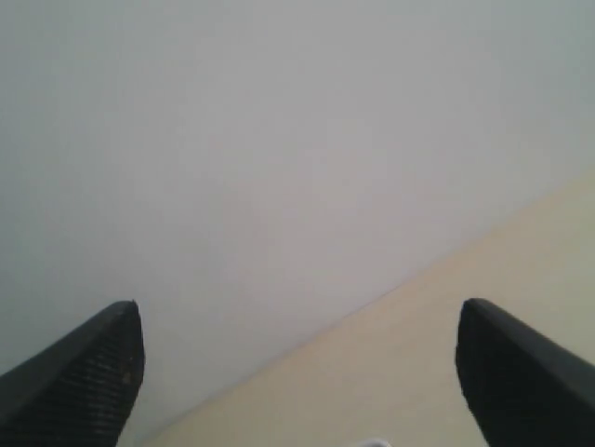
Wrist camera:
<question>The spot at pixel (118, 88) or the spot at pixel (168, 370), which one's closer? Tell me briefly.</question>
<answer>Should be the spot at pixel (118, 88).</answer>
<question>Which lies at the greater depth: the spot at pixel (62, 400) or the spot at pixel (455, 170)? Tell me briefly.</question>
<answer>Looks like the spot at pixel (455, 170).</answer>
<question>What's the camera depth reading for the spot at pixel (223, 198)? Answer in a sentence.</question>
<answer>The camera is 61.0 cm from the spot at pixel (223, 198).</answer>
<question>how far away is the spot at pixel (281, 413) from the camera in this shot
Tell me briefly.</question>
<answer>60.6 cm from the camera.</answer>
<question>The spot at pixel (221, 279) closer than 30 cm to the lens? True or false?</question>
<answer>false</answer>
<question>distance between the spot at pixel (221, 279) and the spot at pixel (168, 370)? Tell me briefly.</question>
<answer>Straight line: 17.6 cm.</answer>
